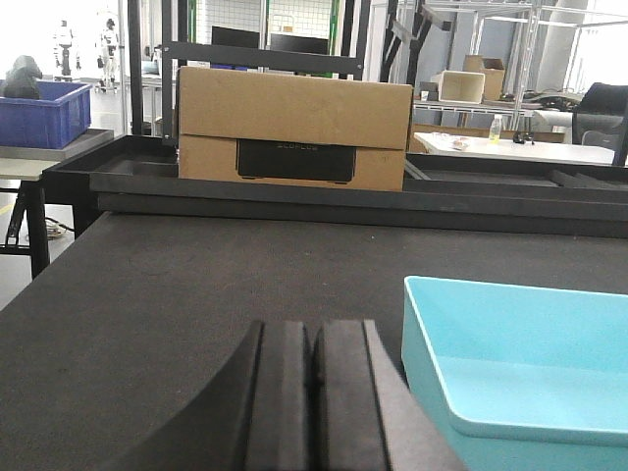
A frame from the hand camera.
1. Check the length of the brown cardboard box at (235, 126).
My estimate is 457 millimeters.
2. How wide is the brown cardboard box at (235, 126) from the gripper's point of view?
Around 213 millimeters, I'd say.
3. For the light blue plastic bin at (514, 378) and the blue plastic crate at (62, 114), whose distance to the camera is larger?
Looks like the blue plastic crate.
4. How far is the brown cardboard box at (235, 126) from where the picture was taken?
The camera is 976 millimeters from the brown cardboard box at (235, 126).
